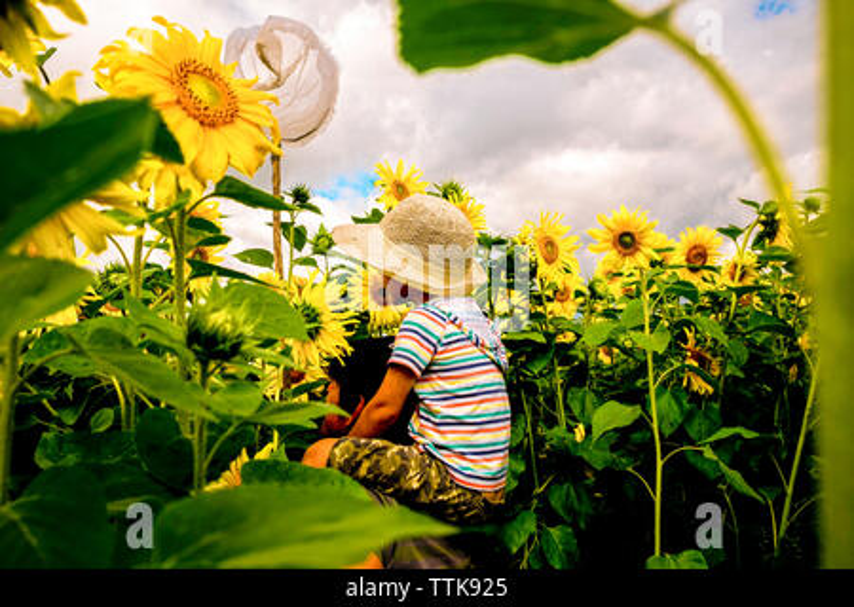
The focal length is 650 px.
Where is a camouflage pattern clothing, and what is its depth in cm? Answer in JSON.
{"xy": [410, 478], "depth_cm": 105.9}
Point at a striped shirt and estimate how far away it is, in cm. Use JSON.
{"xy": [458, 389], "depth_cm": 112.1}
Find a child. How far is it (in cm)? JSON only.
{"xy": [433, 372], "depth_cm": 113.1}
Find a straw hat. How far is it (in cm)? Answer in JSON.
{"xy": [418, 245], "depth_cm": 129.4}
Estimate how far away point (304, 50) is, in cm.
131.9
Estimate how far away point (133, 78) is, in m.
0.506
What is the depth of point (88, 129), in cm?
30.5
